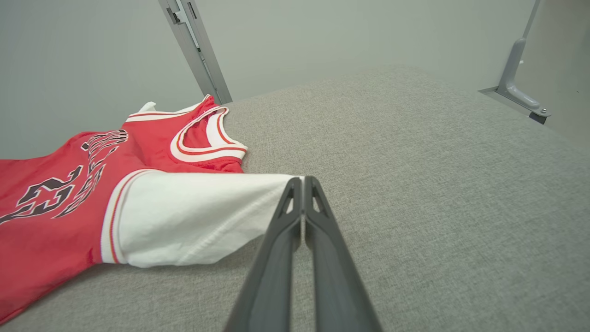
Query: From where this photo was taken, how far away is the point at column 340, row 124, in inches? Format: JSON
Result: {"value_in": 10.1}
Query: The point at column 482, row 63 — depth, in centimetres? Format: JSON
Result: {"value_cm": 73.6}
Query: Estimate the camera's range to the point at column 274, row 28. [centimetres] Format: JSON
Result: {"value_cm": 56.7}
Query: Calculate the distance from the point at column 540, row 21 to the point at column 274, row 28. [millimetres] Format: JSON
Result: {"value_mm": 824}
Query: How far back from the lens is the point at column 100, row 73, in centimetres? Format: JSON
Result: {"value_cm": 55.0}
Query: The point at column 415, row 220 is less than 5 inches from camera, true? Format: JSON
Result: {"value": false}
